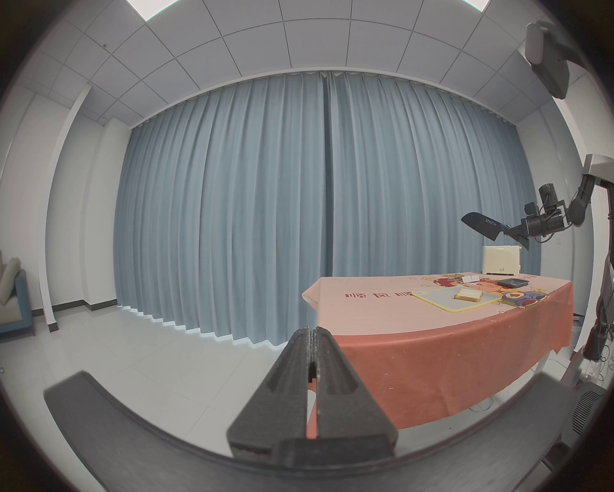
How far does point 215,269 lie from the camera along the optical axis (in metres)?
1.427

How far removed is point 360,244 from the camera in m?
1.284

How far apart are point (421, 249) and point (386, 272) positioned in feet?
1.275

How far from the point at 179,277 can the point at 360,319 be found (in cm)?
181.1

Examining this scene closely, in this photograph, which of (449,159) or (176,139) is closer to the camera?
(449,159)

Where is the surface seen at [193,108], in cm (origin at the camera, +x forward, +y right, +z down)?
(144.9, -140.9, -171.3)

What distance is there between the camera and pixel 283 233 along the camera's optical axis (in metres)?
1.375

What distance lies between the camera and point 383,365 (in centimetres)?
22.6

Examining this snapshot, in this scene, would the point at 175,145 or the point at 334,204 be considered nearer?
the point at 334,204

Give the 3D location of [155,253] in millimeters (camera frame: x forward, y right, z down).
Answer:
(1473, -1698, 90)

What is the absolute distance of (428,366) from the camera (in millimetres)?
218

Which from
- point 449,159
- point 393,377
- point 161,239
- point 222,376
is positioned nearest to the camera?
point 393,377

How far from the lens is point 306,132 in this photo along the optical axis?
4.403 ft

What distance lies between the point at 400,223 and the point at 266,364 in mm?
1604

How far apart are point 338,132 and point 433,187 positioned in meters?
1.010

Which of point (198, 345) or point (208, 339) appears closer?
point (198, 345)

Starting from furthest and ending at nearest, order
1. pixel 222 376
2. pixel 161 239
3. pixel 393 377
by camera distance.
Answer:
1. pixel 161 239
2. pixel 222 376
3. pixel 393 377

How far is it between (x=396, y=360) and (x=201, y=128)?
238.0 centimetres

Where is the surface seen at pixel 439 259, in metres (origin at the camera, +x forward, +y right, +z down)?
(1.252, 1.202, 0.133)

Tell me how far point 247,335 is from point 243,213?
118.1cm

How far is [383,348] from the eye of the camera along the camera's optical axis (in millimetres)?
230

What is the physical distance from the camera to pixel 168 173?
146.4 centimetres

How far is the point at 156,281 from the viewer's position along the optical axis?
1.477 meters
